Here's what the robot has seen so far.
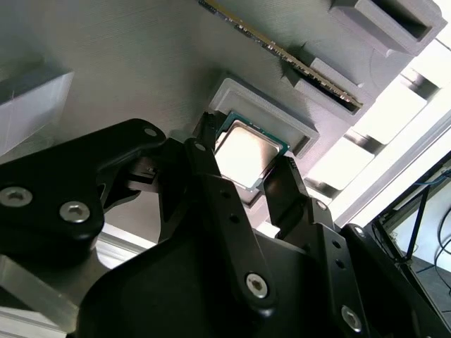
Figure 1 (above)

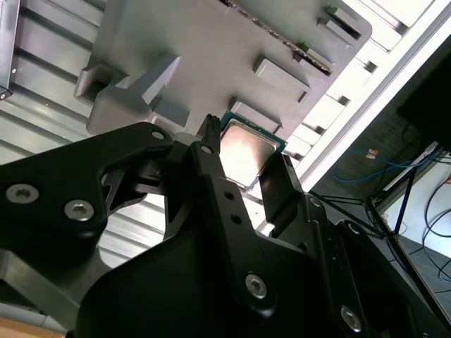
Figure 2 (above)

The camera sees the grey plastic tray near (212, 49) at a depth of 26.4 centimeters.
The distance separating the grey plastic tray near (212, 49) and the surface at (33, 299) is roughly 24.9 centimeters.
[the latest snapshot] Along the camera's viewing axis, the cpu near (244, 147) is 15.0 centimeters out.
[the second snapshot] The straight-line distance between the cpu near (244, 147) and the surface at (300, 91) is 15.3 centimeters.
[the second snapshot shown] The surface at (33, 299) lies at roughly 6.2 centimeters from the camera.
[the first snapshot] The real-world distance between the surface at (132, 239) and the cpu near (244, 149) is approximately 12.5 centimeters.
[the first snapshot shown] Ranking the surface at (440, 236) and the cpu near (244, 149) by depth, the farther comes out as the surface at (440, 236).
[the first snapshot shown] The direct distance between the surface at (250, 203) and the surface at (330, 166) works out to 5.7 centimeters.
